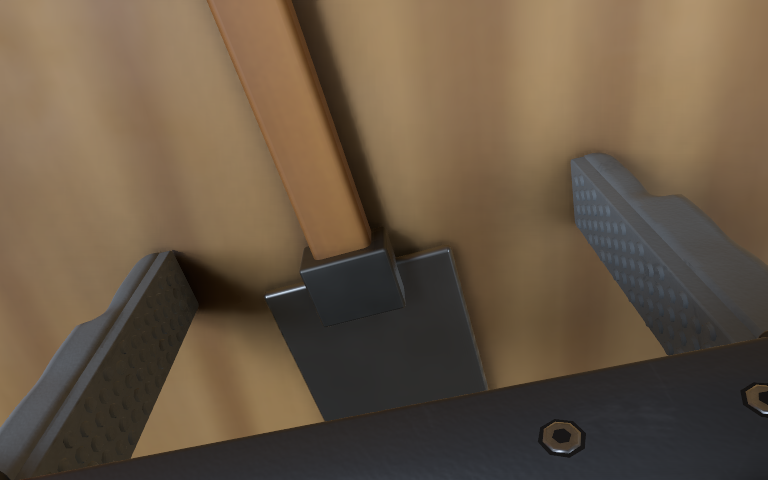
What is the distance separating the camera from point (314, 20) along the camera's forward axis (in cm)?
12.5

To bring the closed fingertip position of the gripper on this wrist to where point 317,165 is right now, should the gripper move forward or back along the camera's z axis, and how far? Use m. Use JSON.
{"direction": "back", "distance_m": 0.021}

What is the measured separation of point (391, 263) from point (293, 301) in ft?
0.112

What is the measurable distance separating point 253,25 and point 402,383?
0.373 ft

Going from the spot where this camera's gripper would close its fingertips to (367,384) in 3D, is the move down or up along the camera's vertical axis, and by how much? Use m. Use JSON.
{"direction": "down", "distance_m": 0.047}

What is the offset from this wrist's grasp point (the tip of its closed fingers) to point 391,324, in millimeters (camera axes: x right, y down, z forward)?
(5, 26, 10)

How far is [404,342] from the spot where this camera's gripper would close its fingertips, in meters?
0.036

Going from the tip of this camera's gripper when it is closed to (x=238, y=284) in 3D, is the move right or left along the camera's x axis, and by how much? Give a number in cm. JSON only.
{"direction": "left", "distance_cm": 3.9}

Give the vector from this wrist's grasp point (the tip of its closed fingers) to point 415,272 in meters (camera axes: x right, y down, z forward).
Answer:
(0.012, 0.010, 0.002)

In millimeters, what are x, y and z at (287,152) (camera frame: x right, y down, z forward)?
(-23, -21, 129)

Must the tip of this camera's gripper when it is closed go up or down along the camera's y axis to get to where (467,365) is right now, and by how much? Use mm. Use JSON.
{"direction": "down", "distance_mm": 40}

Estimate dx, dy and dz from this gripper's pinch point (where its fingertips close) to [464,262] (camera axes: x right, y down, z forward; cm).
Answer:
(2.6, 0.8, 0.5)

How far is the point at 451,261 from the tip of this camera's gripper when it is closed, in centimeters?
2.3

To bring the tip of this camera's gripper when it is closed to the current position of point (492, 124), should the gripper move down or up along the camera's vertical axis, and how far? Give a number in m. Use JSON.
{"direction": "up", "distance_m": 0.028}

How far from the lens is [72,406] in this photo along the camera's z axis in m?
0.103

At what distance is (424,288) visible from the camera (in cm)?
15.7

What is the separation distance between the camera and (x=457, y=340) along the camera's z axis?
0.547ft

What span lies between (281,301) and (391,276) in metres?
0.035

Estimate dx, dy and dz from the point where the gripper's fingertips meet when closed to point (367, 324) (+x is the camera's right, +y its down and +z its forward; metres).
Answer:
(-0.002, 0.026, 0.010)

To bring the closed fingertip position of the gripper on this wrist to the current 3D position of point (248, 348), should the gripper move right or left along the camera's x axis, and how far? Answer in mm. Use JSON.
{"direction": "left", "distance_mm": 39}
